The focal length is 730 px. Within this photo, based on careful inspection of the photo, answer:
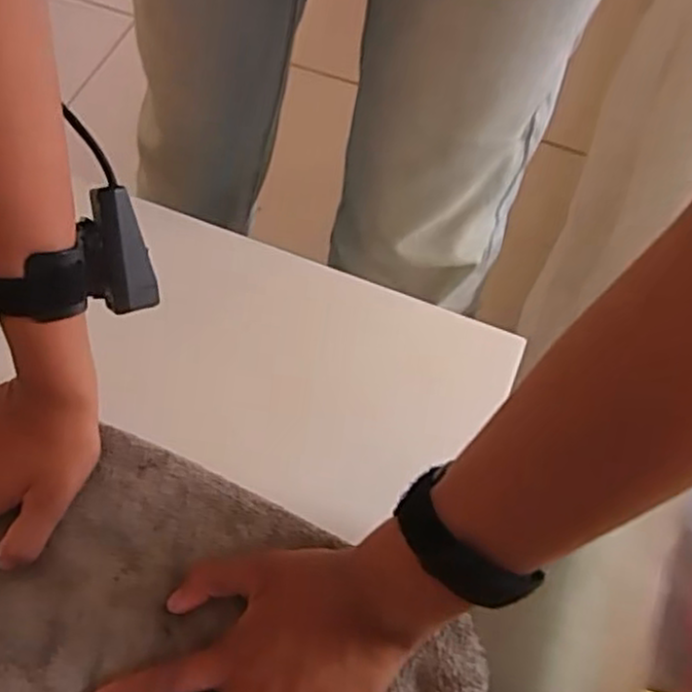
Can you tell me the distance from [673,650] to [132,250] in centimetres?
39.4

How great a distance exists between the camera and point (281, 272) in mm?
534

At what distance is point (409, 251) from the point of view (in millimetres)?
596

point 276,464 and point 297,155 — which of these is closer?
point 276,464

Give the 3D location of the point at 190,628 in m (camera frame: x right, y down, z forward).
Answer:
(-0.084, 0.153, 0.371)

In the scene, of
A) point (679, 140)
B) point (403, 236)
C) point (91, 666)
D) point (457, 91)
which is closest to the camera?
point (91, 666)

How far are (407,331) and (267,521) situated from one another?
0.605ft

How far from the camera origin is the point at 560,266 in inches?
38.72

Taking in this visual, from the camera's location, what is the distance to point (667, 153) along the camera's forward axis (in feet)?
3.563

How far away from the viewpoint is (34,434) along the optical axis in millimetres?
379

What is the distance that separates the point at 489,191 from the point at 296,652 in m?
0.387

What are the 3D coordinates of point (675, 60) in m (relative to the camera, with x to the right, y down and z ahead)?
(0.418, -0.369, 1.127)

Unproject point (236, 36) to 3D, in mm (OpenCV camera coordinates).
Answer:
(-83, -219, 542)

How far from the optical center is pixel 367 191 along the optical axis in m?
0.595

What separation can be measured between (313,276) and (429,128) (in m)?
0.121

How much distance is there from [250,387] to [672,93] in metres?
0.840

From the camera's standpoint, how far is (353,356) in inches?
20.87

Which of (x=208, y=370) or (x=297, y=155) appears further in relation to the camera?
(x=297, y=155)

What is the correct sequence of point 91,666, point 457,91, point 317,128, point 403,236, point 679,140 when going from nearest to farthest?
point 91,666, point 457,91, point 403,236, point 317,128, point 679,140

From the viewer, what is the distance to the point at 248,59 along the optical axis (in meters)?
0.561

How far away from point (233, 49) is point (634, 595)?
0.457 metres

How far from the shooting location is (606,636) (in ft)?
1.552

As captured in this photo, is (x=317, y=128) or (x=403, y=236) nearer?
(x=403, y=236)
